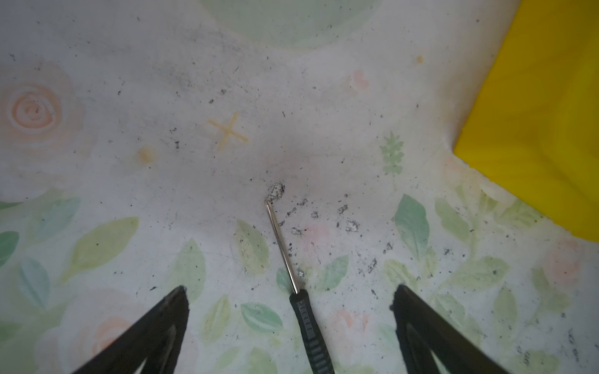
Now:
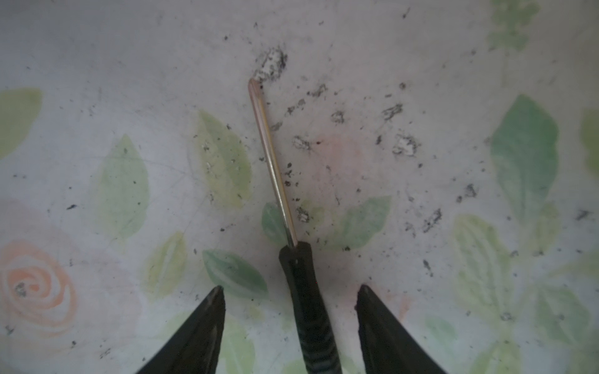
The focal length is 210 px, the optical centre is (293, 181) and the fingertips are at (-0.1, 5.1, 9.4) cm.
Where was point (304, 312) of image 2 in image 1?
[307, 334]
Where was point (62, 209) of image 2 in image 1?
[147, 291]
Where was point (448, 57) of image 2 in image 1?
[366, 179]
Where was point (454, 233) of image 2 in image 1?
[385, 271]
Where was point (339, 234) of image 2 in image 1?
[322, 281]
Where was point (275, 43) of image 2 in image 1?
[277, 180]
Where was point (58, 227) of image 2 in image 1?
[142, 303]
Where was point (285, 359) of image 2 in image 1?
[297, 370]
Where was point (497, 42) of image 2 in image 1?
[388, 170]
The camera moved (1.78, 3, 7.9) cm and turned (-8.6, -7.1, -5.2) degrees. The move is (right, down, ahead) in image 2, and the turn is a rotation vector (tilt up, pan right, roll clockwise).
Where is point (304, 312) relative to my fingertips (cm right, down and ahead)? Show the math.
Match in image 1: (307, 334)
Lens distortion: small, but non-square pixels can throw off triangulation
Depth by eye ≈ 10.1 cm
Right of the camera ≈ 0.5 cm
Down from the camera ≈ 5.9 cm
Offset = (right, down, depth) - fingertips = (0.5, 5.9, 10.1) - (-0.1, 5.1, 9.4) = (0.6, 0.8, 0.7) cm
Is that point where the fingertips would close? maybe
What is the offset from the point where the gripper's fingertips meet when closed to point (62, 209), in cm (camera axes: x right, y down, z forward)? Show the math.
Match in image 1: (147, 291)
Lens distortion: small
With the camera's turn undone = (147, 291) rotated by (8.6, 7.1, 5.2) degrees = (183, 237)
Disparity in x = 183 - 62 = 121 px
Pixels from centre = 183 - 293 = -110 px
Depth = (focal length * move right - pixels from centre * move ahead) / disparity = (210 * 1.78 - (-110) * 7.9) / 121 = (373.8 - (-869)) / 121 = 1242.8 / 121 = 10.3 cm
Right of the camera = (x - centre x) * depth / focal length = (62 - 293) * 10.3 / 210 = -11.3 cm
Down from the camera = (y - centre y) * depth / focal length = (209 - 181) * 10.3 / 210 = 1.4 cm
Offset = (right, down, depth) - fingertips = (-11.3, 1.4, 10.3) - (-0.1, 5.1, 9.4) = (-11.2, -3.7, 0.9) cm
Is that point where the fingertips would close? no
